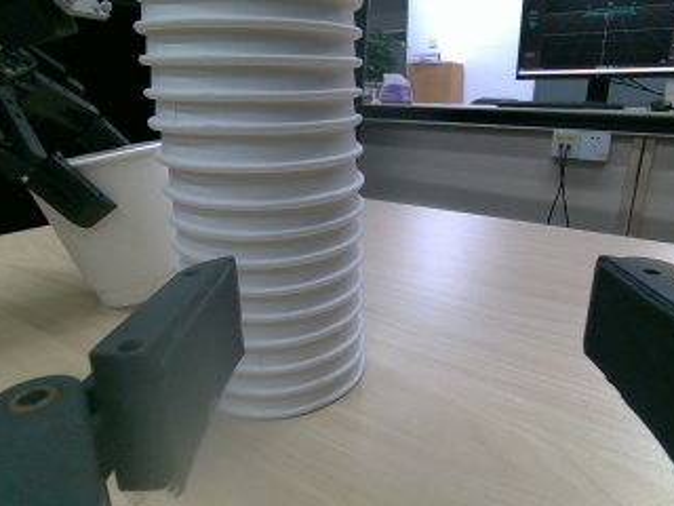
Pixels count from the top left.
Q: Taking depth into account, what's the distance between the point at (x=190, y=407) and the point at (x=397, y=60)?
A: roughly 4684 mm
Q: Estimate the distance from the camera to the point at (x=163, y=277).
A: About 303 mm from the camera.
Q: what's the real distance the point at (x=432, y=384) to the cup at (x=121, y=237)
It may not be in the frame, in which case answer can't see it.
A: About 201 mm apart.
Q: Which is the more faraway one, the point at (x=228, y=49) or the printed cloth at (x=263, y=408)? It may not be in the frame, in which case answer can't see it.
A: can't see it
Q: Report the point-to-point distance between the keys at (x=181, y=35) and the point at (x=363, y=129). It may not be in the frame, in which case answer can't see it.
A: can't see it
